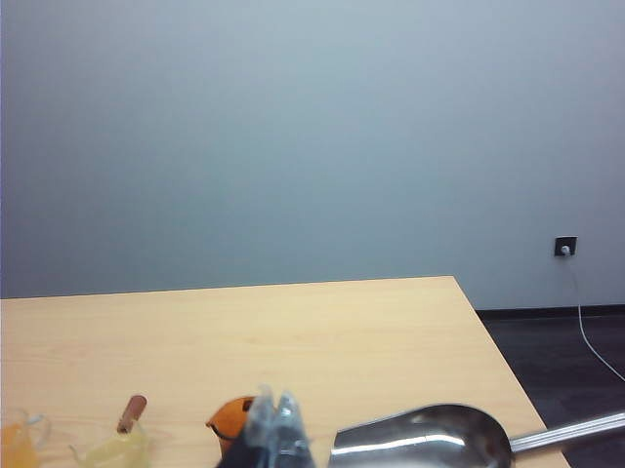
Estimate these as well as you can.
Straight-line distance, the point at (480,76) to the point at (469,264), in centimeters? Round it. 81cm.
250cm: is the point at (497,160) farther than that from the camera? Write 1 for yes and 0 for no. 0
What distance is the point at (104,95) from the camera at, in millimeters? 1721mm.
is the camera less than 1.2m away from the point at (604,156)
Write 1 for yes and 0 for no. 0
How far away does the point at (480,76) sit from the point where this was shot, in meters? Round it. 1.75m.
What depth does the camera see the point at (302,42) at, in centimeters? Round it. 167cm.
